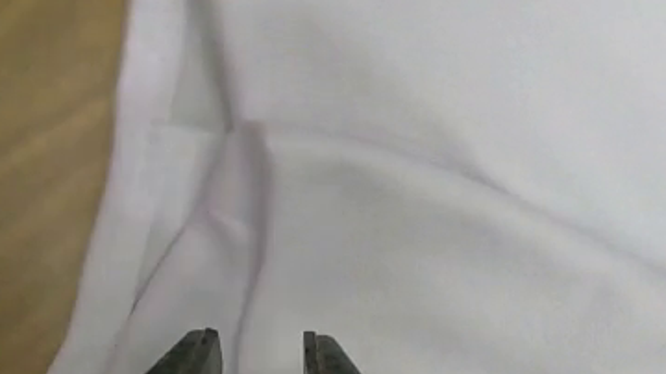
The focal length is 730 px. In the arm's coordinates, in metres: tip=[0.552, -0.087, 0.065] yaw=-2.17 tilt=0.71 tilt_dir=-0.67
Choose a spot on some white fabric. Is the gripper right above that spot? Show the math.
White fabric: pixel (498, 93)
Going straight down, the gripper lands at: (259, 334)
Error right in the picture: about 0.062 m
Error up in the picture: about 0.052 m
Picture right, in the arm's axes = (cos(yaw), sin(yaw)) = (cos(-2.17), sin(-2.17)) = (-0.564, -0.826)
Picture up, in the arm's axes = (-sin(yaw), cos(yaw)) = (0.826, -0.564)
Move = error right * picture right + error up * picture up = 0.062 * (-0.564, -0.826) + 0.052 * (0.826, -0.564) = (0.008, -0.081) m
Goal = tip + move = (0.552, -0.087) + (0.008, -0.081) = (0.560, -0.168) m
Distance to move = sqrt(0.008^2 + (-0.081)^2) = 0.081 m
Lined up (within 0.02 m)? 0.081 >= 0.02, so no
